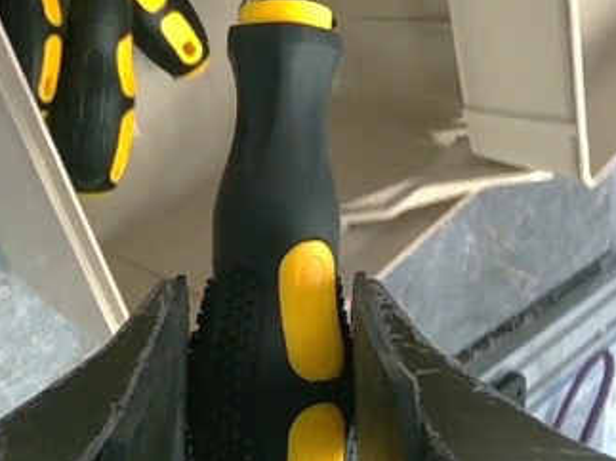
Operator: In terms of distance to the camera, which is greater: the surface at (214, 450) or the surface at (370, 256)?
Robot: The surface at (370, 256)
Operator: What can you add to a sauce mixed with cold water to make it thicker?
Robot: Cornstarch
Operator: Can you tell me which is farther away, the screwdriver at (281, 101) or the surface at (203, 2)?
Robot: The surface at (203, 2)
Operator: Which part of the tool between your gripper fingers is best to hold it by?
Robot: Its black and yellow handle
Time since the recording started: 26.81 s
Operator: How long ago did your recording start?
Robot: 26.81 seconds
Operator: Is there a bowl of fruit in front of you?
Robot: No, there is no bowl of fruit in view.
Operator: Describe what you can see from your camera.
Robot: A black and yellow tool handle is between the dark gripper fingers in the foreground. Behind it is a light beige container or organizer with more black and yellow handles at the upper left. It all sits on a mottled grey surface.
